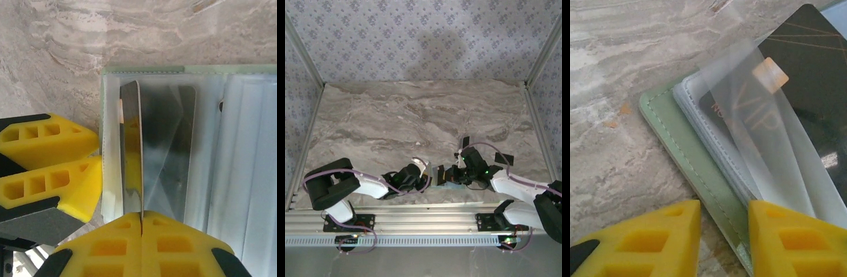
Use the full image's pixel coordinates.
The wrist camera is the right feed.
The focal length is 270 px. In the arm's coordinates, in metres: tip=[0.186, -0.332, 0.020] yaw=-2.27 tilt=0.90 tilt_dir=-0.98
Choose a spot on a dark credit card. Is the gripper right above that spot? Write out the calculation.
Dark credit card: pixel (826, 86)
Where the gripper would land: (720, 215)
Error right in the image ≈ 0.031 m
Error up in the image ≈ 0.043 m
Image right, in the arm's axes = (cos(yaw), sin(yaw)) = (cos(-2.27), sin(-2.27)) = (-0.644, -0.765)
Image up, in the arm's axes = (-sin(yaw), cos(yaw)) = (0.765, -0.644)
Move = error right × image right + error up × image up = 0.031 × (-0.644, -0.765) + 0.043 × (0.765, -0.644) = (0.013, -0.051) m
Goal = tip + move = (0.186, -0.332) + (0.013, -0.051) = (0.199, -0.383) m
Distance to move = √(0.013² + (-0.051)²) = 0.053 m
Lined up (within 0.02 m)? 0.053 ≥ 0.02, so no
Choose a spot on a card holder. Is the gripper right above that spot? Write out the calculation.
Card holder: pixel (670, 137)
Where the gripper would land: (720, 215)
Error right in the image ≈ -0.020 m
Error up in the image ≈ 0.027 m
Image right, in the arm's axes = (cos(yaw), sin(yaw)) = (cos(-2.27), sin(-2.27)) = (-0.644, -0.765)
Image up, in the arm's axes = (-sin(yaw), cos(yaw)) = (0.765, -0.644)
Move = error right × image right + error up × image up = -0.020 × (-0.644, -0.765) + 0.027 × (0.765, -0.644) = (0.034, -0.002) m
Goal = tip + move = (0.186, -0.332) + (0.034, -0.002) = (0.220, -0.334) m
Distance to move = √(0.034² + (-0.002)²) = 0.034 m
Lined up (within 0.02 m)? 0.034 ≥ 0.02, so no
